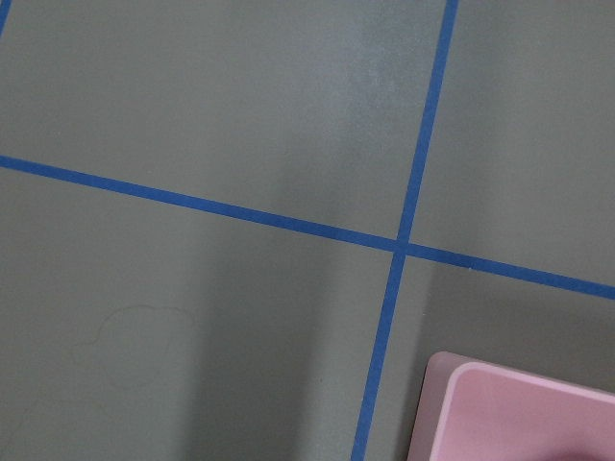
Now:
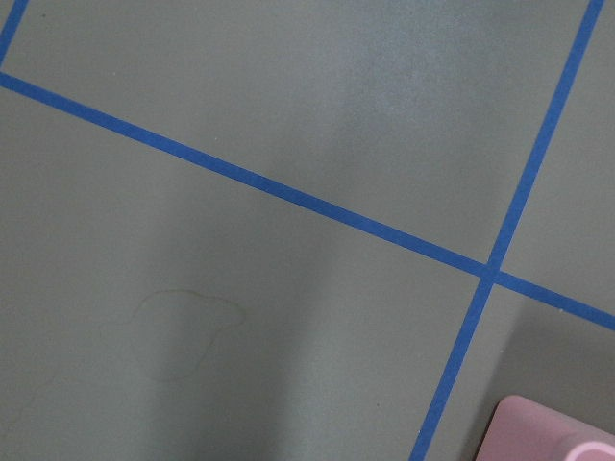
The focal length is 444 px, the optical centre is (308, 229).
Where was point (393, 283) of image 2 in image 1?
[318, 270]
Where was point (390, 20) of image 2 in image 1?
[281, 49]
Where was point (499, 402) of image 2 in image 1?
[428, 361]
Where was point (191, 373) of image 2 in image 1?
[154, 377]
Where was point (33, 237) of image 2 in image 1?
[6, 280]
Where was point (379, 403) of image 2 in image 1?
[322, 379]
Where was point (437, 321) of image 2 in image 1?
[362, 296]
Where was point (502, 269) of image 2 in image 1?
[410, 241]
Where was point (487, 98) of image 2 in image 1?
[373, 99]
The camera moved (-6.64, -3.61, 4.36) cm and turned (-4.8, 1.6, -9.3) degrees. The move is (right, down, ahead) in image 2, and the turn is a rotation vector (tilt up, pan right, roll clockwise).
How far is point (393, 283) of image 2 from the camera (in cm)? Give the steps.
In image 1: (318, 270)
Lens distortion: small
Without the rotation = (318, 270) rotated by (4.8, -1.6, 9.3) degrees = (302, 233)
Shift in x = 302 - 393 = -91 px
Pixels from centre = 302 - 308 = -6 px
Depth = (focal length · move right - pixels from centre · move ahead) / shift = (444 · (-6.64) - (-6) · 4.36) / (-91) = (-2948.16 - (-26.16)) / (-91) = -2922 / (-91) = 32.1 cm
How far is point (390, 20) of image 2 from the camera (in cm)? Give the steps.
In image 1: (281, 49)
Lens distortion: small
Without the rotation = (281, 49) rotated by (4.8, -1.6, 9.3) degrees = (301, 1)
Shift in x = 301 - 390 = -89 px
Pixels from centre = 301 - 308 = -7 px
Depth = (focal length · move right - pixels from centre · move ahead) / shift = (444 · (-6.64) - (-7) · 4.36) / (-89) = (-2948.16 - (-30.52)) / (-89) = -2917.64 / (-89) = 32.8 cm
